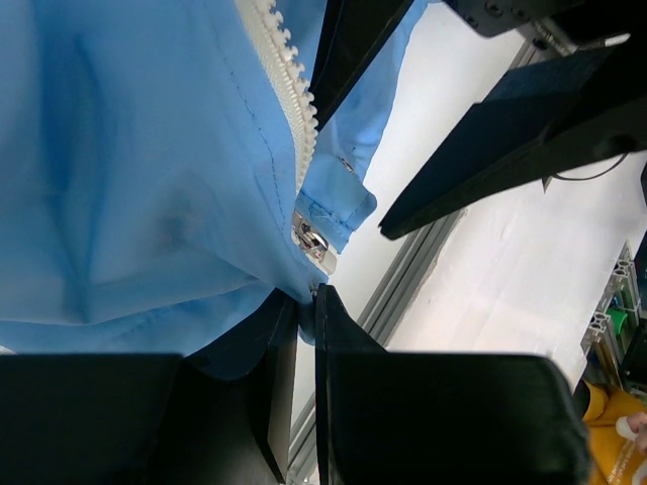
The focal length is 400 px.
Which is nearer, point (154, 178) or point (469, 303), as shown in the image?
point (154, 178)

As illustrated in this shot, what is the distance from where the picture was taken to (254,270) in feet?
0.397

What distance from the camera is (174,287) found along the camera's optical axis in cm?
14.4

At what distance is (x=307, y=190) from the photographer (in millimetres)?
177

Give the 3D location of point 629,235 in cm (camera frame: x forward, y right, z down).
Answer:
(77.5, 60.4, -2.0)

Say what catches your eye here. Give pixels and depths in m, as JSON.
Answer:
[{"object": "jacket", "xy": [131, 182], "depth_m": 0.116}]

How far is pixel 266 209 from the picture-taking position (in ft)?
0.355

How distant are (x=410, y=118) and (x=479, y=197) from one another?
0.700 ft

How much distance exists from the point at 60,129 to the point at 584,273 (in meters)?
0.744

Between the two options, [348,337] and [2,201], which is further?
[2,201]

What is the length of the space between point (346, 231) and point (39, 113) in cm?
11.9

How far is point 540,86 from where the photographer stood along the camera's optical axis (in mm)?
114

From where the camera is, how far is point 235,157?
10.0 centimetres

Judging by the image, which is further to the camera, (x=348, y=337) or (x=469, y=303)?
(x=469, y=303)

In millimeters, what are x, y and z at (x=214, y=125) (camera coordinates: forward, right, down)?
(97, -27, -30)

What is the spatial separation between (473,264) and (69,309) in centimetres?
36.9

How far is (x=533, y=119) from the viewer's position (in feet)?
0.357

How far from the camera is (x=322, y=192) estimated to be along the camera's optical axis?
178 millimetres
